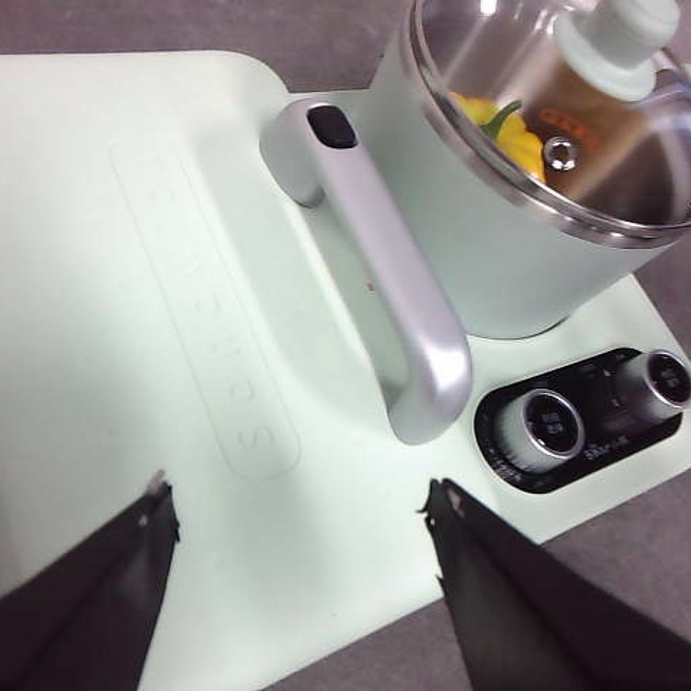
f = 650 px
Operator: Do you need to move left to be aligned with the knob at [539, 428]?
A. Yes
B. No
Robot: B.
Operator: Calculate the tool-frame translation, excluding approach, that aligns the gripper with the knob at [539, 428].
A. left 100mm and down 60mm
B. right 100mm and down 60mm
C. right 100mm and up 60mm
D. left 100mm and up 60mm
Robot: B.
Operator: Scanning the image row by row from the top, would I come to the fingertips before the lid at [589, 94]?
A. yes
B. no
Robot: B.
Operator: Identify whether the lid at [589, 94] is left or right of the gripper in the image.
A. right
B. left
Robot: A.
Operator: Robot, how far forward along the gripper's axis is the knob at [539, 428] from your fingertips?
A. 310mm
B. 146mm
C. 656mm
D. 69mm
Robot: B.
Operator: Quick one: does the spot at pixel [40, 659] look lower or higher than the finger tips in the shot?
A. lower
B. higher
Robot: A.
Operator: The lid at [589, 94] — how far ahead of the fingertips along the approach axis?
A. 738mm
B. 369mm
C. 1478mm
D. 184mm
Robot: D.
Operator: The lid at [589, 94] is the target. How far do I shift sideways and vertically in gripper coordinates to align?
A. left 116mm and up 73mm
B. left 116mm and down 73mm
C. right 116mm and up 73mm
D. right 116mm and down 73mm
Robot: C.
